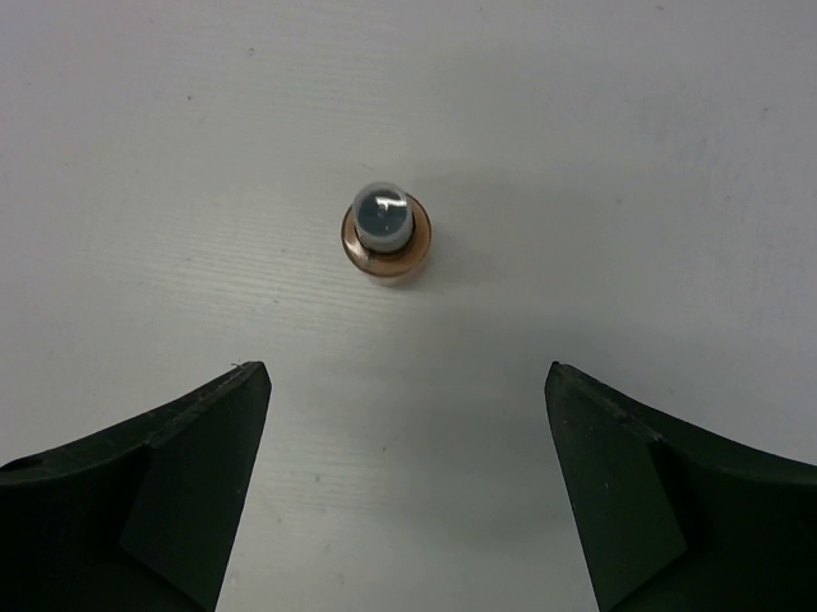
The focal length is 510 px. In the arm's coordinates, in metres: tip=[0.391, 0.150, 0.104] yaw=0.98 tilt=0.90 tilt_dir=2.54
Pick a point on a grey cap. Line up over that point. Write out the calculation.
Grey cap: at (386, 232)
Where the gripper would land: (405, 355)
Offset right in the image ~ -0.006 m
Offset up in the image ~ 0.044 m
Image right, in the arm's axes = (cos(yaw), sin(yaw)) = (cos(0.98), sin(0.98)) = (0.557, 0.830)
Image up, in the arm's axes = (-sin(yaw), cos(yaw)) = (-0.830, 0.557)
Move = offset right * image right + offset up * image up = -0.006 * (0.557, 0.830) + 0.044 * (-0.830, 0.557) = (-0.040, 0.020) m
Target = tip + move = (0.391, 0.150) + (-0.040, 0.020) = (0.351, 0.170) m
Distance to move = sqrt((-0.040)**2 + 0.020**2) = 0.045 m
Already lined up (within 0.02 m)? 0.045 >= 0.02, so no
